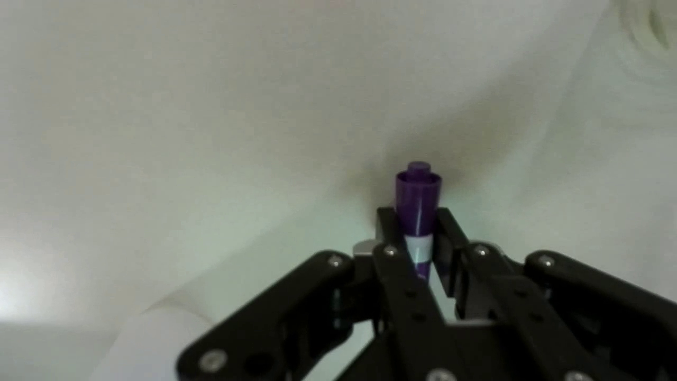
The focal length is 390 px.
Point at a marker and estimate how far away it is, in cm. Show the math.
Position in the image: (417, 181)
Opposite edges: (398, 217), (434, 222)
Size in pixels = √((434 - 398)² + (222 - 217)²) = 36 px
True size ≈ 1.5 cm
Depth = focal length · true size / size in pixels = 390 · 1.5 / 36 = 16.2 cm
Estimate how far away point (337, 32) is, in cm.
15.2
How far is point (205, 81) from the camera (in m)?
0.16
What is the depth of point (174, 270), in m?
0.19
